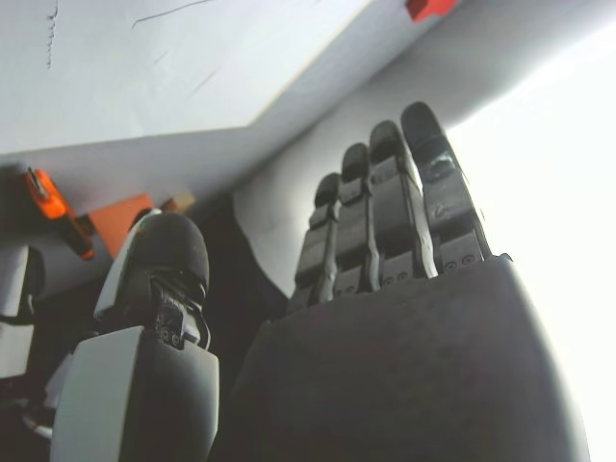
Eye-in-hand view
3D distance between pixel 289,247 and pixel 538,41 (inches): 15.9
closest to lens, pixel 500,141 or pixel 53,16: pixel 53,16
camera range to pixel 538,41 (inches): 11.5
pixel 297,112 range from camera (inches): 14.0
